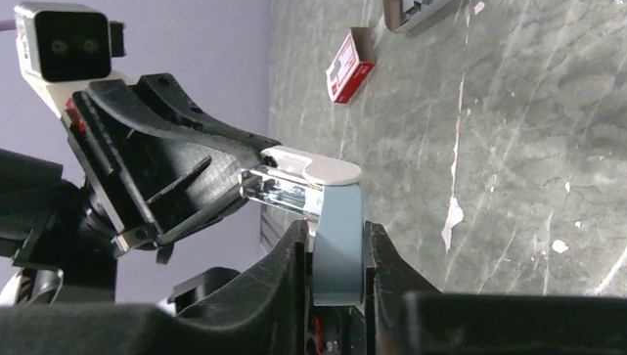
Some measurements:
1. what is the distance from camera to the surface at column 254, row 224 minus the distance to the surface at column 303, row 277
Give it in cm. Write numbers in words.
Sixty-five centimetres
2. what is the distance from camera to the surface at column 189, row 1 minus the distance to the surface at column 165, row 231
Give it in cm. Write numbers in words.
Forty-four centimetres
3. dist the surface at column 189, row 1 to the surface at column 254, row 224? Give it in cm. Write numbers in words.
Thirty-eight centimetres
4. How far is the surface at column 303, row 277 away from the surface at column 466, row 46? Give it in cm. Write numbers in words.
Nineteen centimetres
5. From the camera, how far is the surface at column 460, row 136? Give it in cm. Write numbers in words.
Twenty-six centimetres
6. How far is the surface at column 429, row 23 from me, looking through this camera? Give it in cm. Write numbers in words.
Twenty-nine centimetres
7. Tell me the distance between the surface at column 460, row 136 and the surface at column 429, row 23. Give it in cm. Write numbers in words.
Nine centimetres
8. depth of the surface at column 466, row 46
Give it in cm. Write numbers in words.
Twenty-five centimetres
